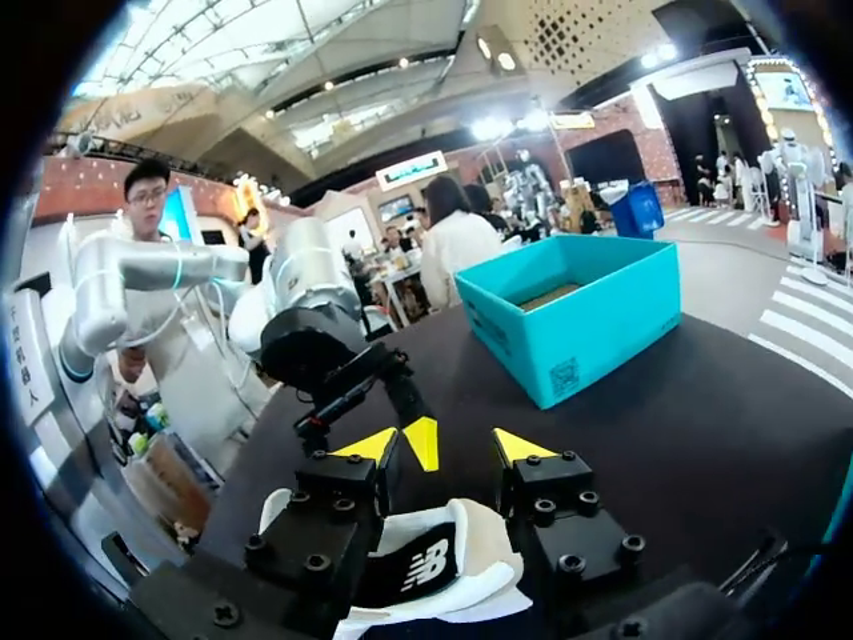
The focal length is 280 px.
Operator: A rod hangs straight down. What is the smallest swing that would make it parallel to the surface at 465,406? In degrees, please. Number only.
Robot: 90
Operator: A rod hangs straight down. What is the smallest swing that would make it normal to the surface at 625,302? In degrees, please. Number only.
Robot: 89
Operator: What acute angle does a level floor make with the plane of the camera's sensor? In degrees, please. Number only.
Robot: 72
